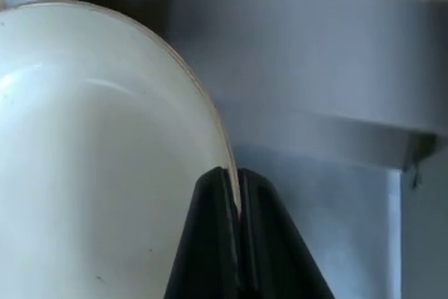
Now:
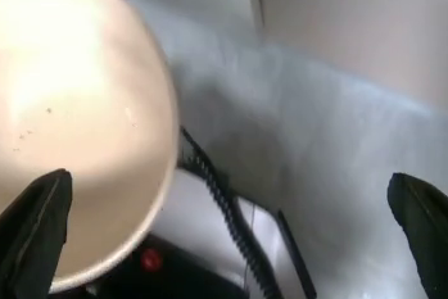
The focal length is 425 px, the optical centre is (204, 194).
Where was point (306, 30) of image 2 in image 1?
[235, 128]
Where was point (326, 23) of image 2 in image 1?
[247, 122]
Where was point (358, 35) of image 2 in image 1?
[270, 125]
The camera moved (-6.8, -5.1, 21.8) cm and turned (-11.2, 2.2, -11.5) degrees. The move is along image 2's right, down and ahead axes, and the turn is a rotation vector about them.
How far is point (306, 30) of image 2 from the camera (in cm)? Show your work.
Match in image 1: (235, 128)
Lens distortion: small
Corrected for the turn = (235, 128) rotated by (11.2, -2.2, 11.5) degrees = (242, 46)
Shift in x = 242 − 306 = -64 px
Pixels from centre = 242 − 204 = 38 px
Depth = (focal length × move right − pixels from centre × move ahead) ÷ shift = (425 × (-6.8) − 38 × 21.8) ÷ (-64) = (-2890 − 828.4) ÷ (-64) = -3718.4 ÷ (-64) = 58.1 cm
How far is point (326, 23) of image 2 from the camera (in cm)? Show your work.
Match in image 1: (247, 122)
Lens distortion: small
Corrected for the turn = (247, 122) rotated by (11.2, -2.2, 11.5) degrees = (255, 43)
Shift in x = 255 − 326 = -71 px
Pixels from centre = 255 − 204 = 51 px
Depth = (focal length × move right − pixels from centre × move ahead) ÷ shift = (425 × (-6.8) − 51 × 21.8) ÷ (-71) = (-2890 − 1111.8) ÷ (-71) = -4001.8 ÷ (-71) = 56.4 cm
